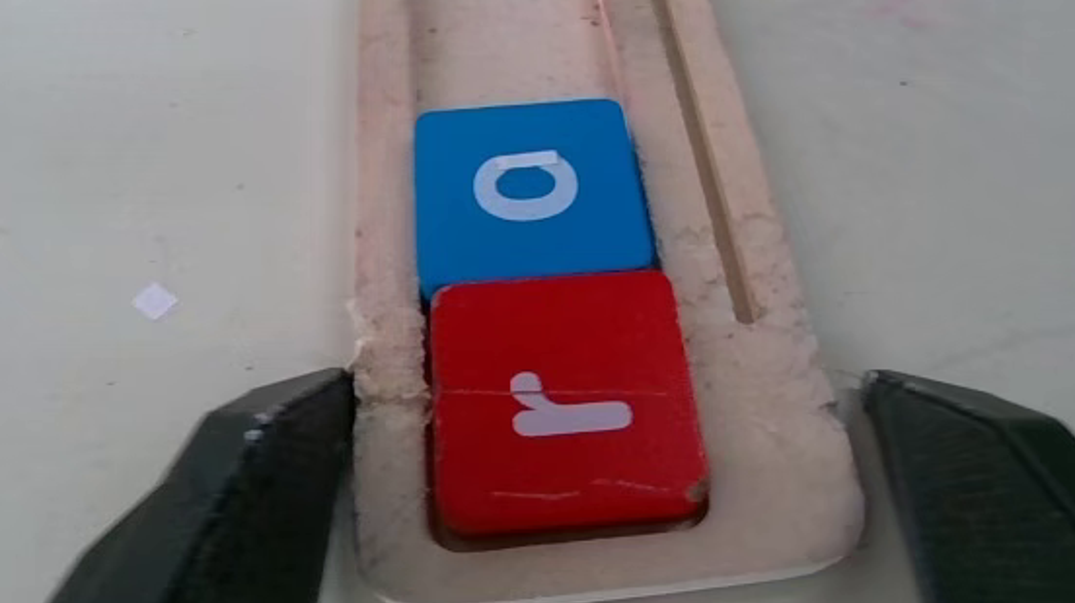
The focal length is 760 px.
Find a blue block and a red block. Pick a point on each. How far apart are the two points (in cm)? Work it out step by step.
Blue block: pixel (526, 187), depth ≈ 10.3 cm
Red block: pixel (565, 415), depth ≈ 8.8 cm
Offset in the image plane ≈ 3.0 cm
Depth offset = 10.3 − 8.8 = 1.5 cm
Straight-line distance = √(offset in the image plane² + depth offset²) = √(3.0² + 1.5²) = 3.4 cm
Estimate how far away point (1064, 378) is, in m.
0.101
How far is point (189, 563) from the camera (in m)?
0.060
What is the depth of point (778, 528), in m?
0.088
